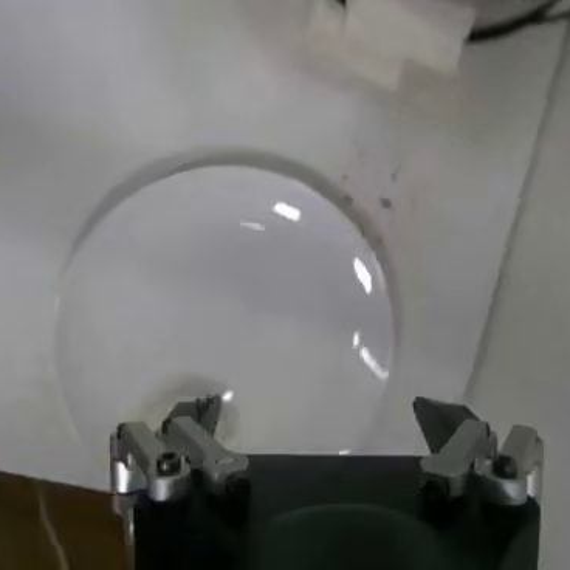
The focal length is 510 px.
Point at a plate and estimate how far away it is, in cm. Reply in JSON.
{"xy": [230, 296], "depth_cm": 49.1}
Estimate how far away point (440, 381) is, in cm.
55.6
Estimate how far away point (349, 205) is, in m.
0.52
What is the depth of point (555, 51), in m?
0.57
